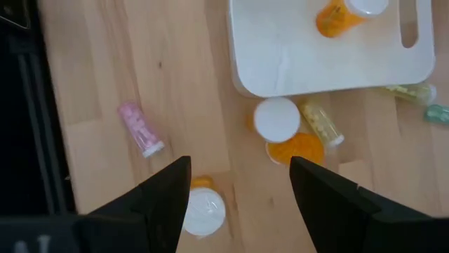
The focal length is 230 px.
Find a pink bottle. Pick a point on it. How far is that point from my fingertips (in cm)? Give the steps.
Where the fingertips would meet: at (245, 165), depth: about 10.9 cm
Pink bottle: at (141, 130), depth: about 25.6 cm
Ahead = object depth - fingertip depth = 25.6 - 10.9 = 14.7 cm
Right of the fingertips: about -10.3 cm
Down from the fingertips: about -1.5 cm
Straight-line distance = sqrt(ahead^2 + right^2 + down^2) = sqrt(14.7^2 + (-10.3)^2 + (-1.5)^2) = 18.0 cm
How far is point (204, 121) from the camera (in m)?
0.28
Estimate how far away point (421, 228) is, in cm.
4.6
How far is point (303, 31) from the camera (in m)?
0.29
